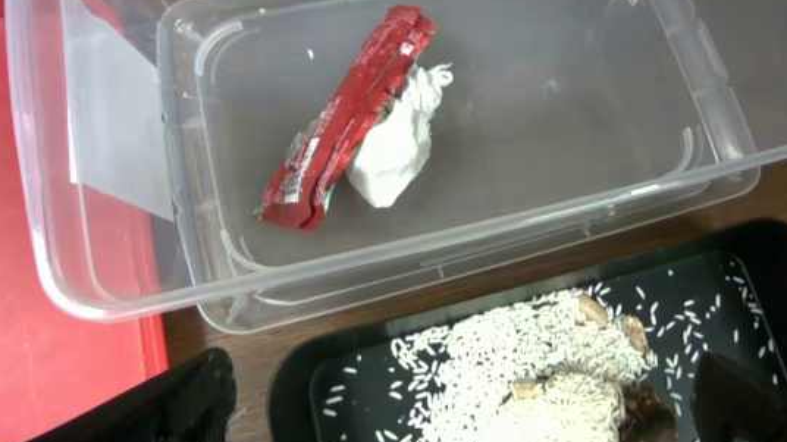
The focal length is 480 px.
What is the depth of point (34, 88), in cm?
14.9
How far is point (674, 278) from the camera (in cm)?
26.1
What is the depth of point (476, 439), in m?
0.227
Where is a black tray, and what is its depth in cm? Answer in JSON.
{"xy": [755, 259], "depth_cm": 26.2}
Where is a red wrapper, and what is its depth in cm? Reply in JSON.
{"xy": [292, 207], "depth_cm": 21.2}
